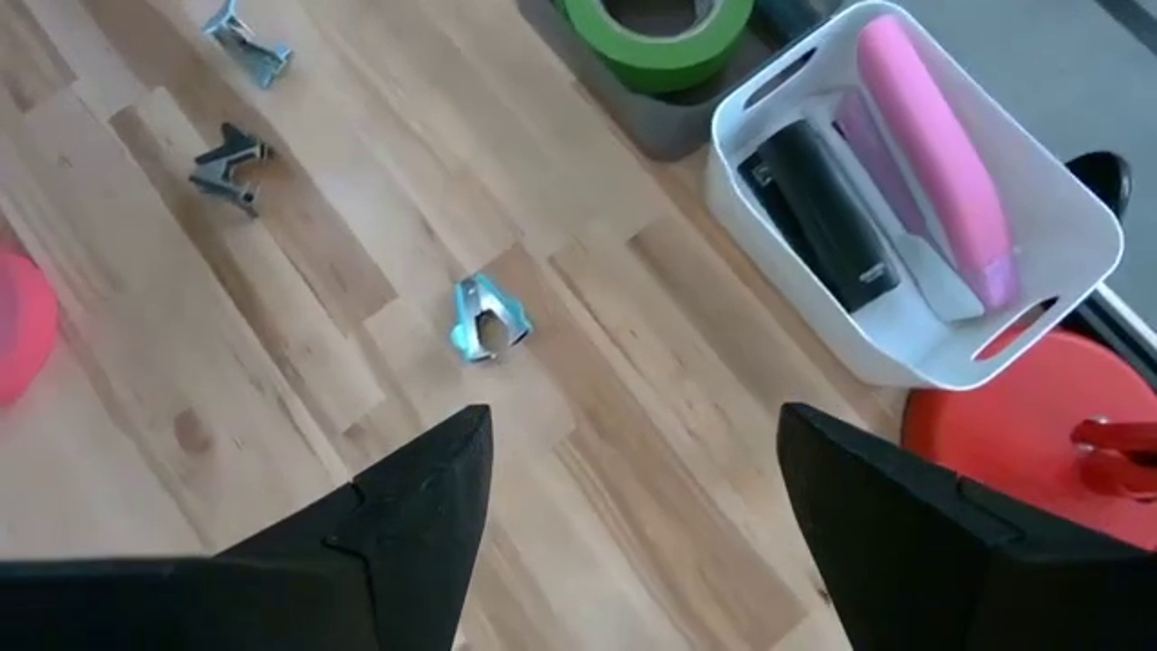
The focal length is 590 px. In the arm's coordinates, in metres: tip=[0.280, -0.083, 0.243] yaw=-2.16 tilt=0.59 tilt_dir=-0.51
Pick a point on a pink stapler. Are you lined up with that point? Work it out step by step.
Pink stapler: pixel (962, 225)
Going straight down, the gripper lands at: (629, 450)
Error right in the image ≈ 0.184 m
Error up in the image ≈ 0.119 m
Image right, in the arm's axes = (cos(yaw), sin(yaw)) = (cos(-2.16), sin(-2.16)) = (-0.556, -0.831)
Image up, in the arm's axes = (-sin(yaw), cos(yaw)) = (0.831, -0.556)
Move = error right × image right + error up × image up = 0.184 × (-0.556, -0.831) + 0.119 × (0.831, -0.556) = (-0.003, -0.219) m
Goal = tip + move = (0.280, -0.083) + (-0.003, -0.219) = (0.277, -0.302) m
Distance to move = √((-0.003)² + (-0.219)²) = 0.219 m
Lined up (within 0.02 m)? 0.219 ≥ 0.02, so no
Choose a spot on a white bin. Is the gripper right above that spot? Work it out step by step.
White bin: pixel (1062, 246)
Going straight down, the gripper lands at: (629, 450)
Error right in the image ≈ 0.239 m
Error up in the image ≈ 0.108 m
Image right, in the arm's axes = (cos(yaw), sin(yaw)) = (cos(-2.16), sin(-2.16)) = (-0.556, -0.831)
Image up, in the arm's axes = (-sin(yaw), cos(yaw)) = (0.831, -0.556)
Move = error right × image right + error up × image up = 0.239 × (-0.556, -0.831) + 0.108 × (0.831, -0.556) = (-0.043, -0.259) m
Goal = tip + move = (0.280, -0.083) + (-0.043, -0.259) = (0.237, -0.342) m
Distance to move = √((-0.043)² + (-0.259)²) = 0.263 m
Lined up (within 0.02 m)? 0.263 ≥ 0.02, so no
